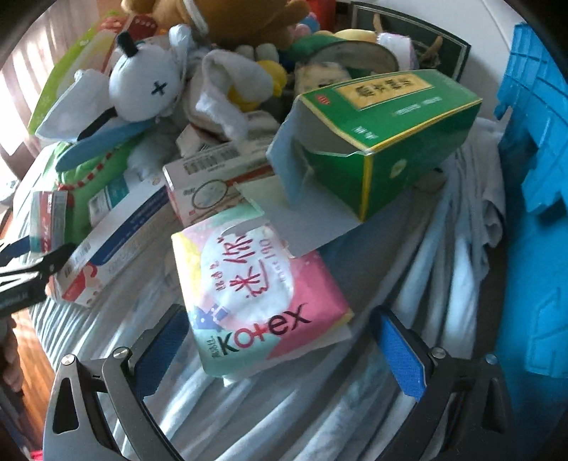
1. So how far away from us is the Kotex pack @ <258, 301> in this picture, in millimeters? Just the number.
88
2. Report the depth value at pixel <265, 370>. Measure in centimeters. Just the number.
10.1
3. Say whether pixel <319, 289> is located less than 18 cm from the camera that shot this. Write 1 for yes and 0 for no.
1
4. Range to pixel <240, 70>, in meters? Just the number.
0.094
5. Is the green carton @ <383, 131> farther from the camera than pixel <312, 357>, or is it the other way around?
pixel <312, 357>
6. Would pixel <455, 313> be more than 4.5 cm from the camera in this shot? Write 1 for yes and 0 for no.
1
